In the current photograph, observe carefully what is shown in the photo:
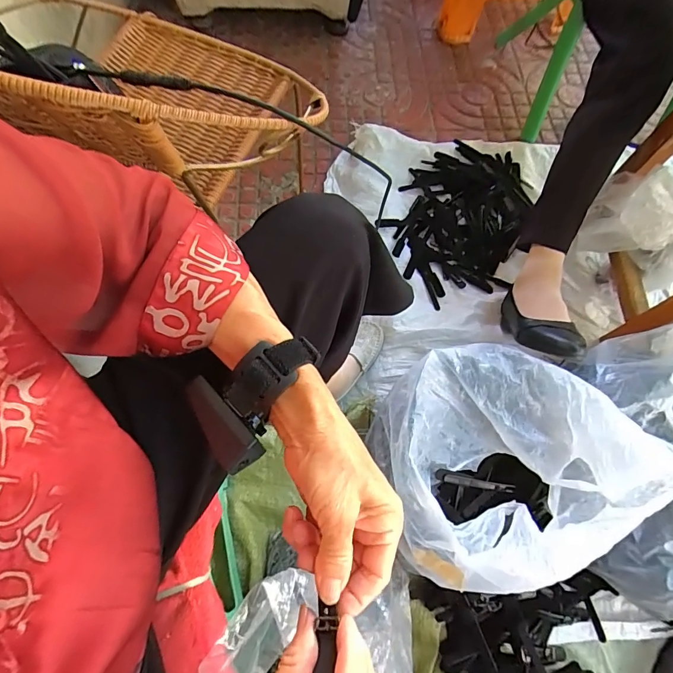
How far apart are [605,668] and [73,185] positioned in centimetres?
80.6

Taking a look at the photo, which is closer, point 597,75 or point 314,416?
point 314,416

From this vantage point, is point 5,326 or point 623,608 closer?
point 5,326

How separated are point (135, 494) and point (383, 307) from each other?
1.056ft

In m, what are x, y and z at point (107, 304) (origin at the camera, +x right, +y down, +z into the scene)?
(-0.168, -0.024, 0.292)

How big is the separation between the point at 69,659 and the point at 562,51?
1072mm

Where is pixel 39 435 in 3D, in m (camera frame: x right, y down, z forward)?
(-0.183, 0.061, 0.244)

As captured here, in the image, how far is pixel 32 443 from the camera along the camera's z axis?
239 mm

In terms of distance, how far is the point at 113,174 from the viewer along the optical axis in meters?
0.26

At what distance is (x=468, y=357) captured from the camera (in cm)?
55.2

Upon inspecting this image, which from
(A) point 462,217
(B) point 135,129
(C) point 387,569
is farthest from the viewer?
(A) point 462,217

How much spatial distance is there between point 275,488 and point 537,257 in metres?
0.57

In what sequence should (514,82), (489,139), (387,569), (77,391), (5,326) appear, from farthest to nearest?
(514,82) > (489,139) > (77,391) > (387,569) > (5,326)

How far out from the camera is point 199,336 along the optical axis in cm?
27.8

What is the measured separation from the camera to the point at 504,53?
1057 mm

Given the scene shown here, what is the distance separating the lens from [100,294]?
0.930ft

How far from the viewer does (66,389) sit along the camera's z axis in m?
0.27

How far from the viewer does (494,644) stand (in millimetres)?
515

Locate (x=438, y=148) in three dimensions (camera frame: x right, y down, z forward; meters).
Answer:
(0.224, -0.412, 0.872)

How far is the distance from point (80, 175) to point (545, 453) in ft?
1.85

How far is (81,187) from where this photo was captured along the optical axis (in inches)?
9.12

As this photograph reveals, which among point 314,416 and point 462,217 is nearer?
point 314,416

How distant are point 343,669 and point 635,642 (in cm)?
60.9
